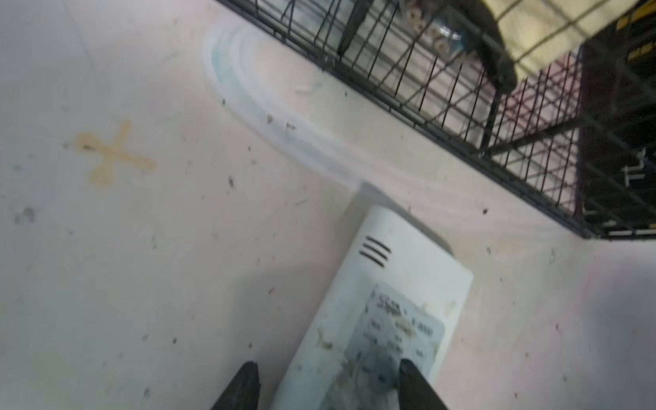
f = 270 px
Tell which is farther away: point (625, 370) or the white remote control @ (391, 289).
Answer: My answer is point (625, 370).
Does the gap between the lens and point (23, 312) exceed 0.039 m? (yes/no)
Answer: Yes
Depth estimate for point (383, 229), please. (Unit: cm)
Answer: About 11.2 cm from the camera.
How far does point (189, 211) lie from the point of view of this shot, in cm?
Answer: That's 9.3 cm.
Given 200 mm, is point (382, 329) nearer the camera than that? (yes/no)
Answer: Yes
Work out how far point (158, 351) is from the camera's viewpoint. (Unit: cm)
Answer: It's about 8.3 cm away.
